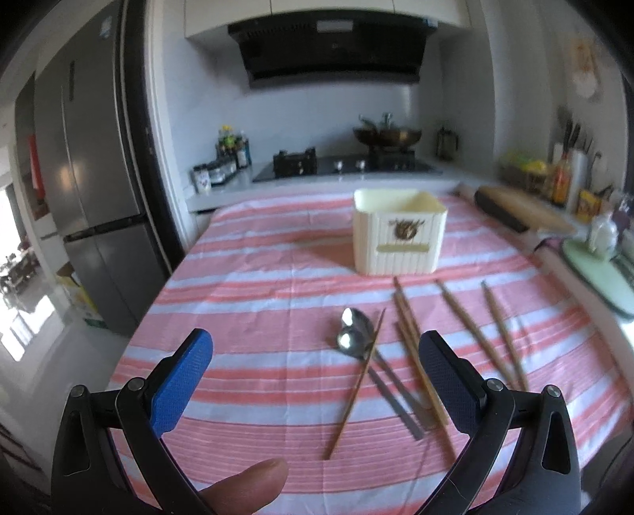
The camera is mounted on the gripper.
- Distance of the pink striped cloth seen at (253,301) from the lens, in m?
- Approx. 0.407 m
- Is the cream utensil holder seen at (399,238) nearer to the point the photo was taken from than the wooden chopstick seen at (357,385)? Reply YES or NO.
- NO
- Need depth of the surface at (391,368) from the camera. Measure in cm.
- Approx. 27.7 cm
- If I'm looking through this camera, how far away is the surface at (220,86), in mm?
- Approx. 1025 mm
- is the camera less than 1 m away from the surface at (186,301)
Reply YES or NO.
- YES
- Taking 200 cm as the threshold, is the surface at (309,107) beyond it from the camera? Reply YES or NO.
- NO
